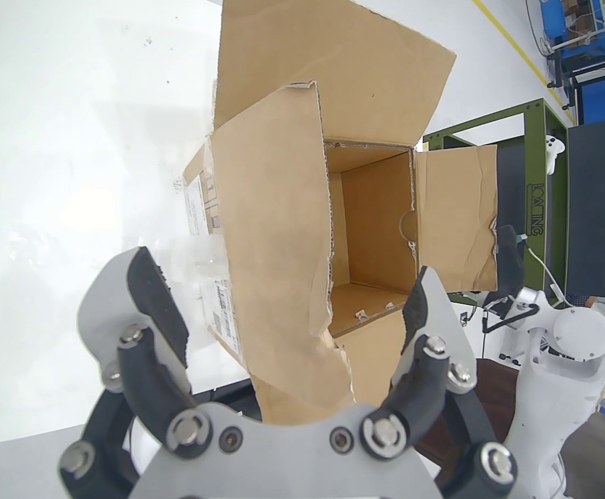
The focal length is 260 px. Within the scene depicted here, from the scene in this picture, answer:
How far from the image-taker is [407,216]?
423mm

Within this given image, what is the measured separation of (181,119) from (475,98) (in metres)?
2.750

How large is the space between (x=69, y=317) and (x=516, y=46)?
14.781 ft

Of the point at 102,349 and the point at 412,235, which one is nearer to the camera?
the point at 102,349

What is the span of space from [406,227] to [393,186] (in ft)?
0.234

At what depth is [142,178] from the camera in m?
0.332

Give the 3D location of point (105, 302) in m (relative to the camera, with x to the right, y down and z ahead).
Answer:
(-0.065, 0.018, 0.079)

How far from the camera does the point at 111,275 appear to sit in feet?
0.285

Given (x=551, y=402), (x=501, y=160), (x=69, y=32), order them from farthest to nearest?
(x=501, y=160), (x=551, y=402), (x=69, y=32)

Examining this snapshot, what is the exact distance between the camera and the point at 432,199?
407 millimetres

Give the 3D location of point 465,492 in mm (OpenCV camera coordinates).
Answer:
(40, 59, 58)

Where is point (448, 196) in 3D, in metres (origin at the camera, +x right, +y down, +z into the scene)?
(0.224, -0.081, 0.405)

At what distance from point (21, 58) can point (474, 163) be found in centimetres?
60.4

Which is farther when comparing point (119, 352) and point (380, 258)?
point (380, 258)

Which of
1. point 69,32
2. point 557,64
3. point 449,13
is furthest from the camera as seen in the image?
point 557,64

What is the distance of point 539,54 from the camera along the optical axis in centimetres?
336.4

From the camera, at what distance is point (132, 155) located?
325 mm

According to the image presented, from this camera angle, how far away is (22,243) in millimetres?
259

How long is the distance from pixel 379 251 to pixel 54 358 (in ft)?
1.630

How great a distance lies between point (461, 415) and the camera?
2.97 inches

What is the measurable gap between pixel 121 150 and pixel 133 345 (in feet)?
1.131

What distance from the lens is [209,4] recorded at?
37.6cm

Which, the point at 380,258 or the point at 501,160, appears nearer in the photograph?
the point at 380,258
